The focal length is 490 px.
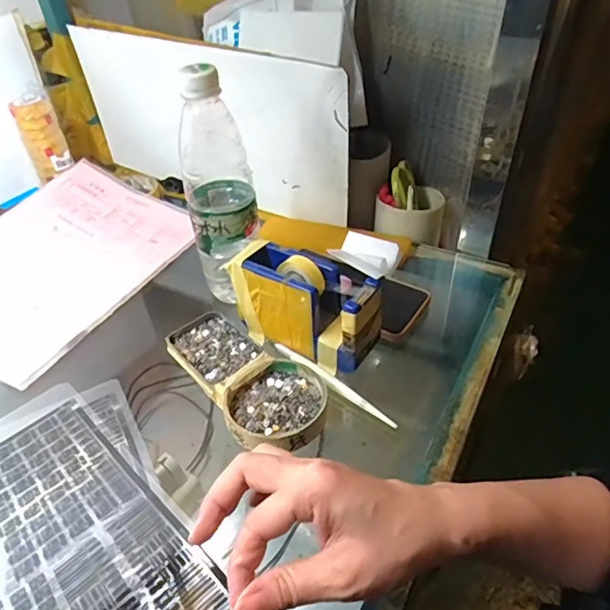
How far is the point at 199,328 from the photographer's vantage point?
1.583 ft

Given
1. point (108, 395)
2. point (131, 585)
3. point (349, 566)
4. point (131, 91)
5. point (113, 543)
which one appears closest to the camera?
point (349, 566)

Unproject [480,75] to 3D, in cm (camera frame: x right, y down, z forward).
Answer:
(18.8, -24.5, 52.3)

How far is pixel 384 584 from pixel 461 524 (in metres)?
0.053

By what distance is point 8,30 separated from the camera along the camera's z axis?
0.610 meters

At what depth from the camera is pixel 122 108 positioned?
70.5 centimetres

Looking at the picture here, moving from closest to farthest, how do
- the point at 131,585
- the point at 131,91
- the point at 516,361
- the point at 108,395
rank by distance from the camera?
the point at 131,585 → the point at 108,395 → the point at 516,361 → the point at 131,91

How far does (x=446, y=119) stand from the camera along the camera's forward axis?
57.8 centimetres

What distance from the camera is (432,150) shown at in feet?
2.019

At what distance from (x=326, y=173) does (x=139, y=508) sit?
410mm

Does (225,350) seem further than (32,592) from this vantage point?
Yes

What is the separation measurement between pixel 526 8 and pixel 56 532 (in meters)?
0.529

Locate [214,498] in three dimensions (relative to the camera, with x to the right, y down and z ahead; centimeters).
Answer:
(-5.2, 11.0, 27.9)

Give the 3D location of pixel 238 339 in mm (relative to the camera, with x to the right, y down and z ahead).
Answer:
(-63, 33, 468)

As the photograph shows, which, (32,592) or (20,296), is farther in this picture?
(20,296)

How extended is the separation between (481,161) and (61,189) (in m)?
0.530

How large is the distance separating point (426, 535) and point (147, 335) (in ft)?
2.809

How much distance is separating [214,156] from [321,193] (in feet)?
0.554

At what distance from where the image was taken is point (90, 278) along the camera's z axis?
0.555m

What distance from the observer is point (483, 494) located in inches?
11.07

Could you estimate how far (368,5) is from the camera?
0.578 m

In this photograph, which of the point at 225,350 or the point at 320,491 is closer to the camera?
the point at 320,491

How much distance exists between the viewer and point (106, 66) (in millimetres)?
669
